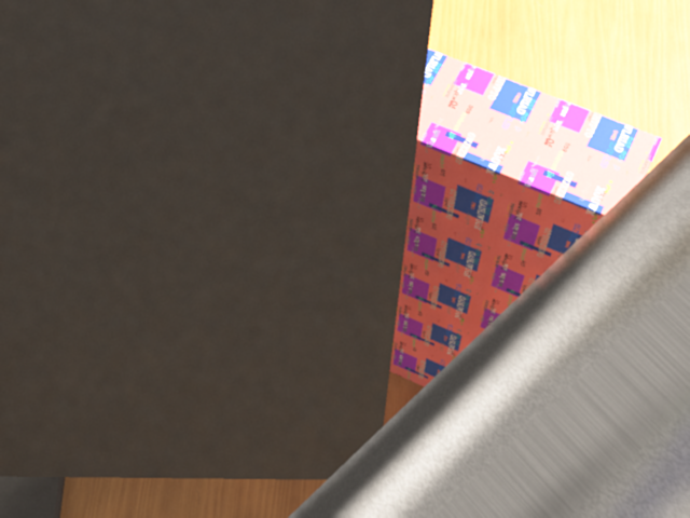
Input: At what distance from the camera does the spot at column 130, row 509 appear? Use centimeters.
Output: 73.5
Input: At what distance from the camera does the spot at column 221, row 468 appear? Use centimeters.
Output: 60.9
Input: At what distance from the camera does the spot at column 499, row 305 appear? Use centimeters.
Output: 64.5
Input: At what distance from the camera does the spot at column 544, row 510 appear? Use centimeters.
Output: 21.7
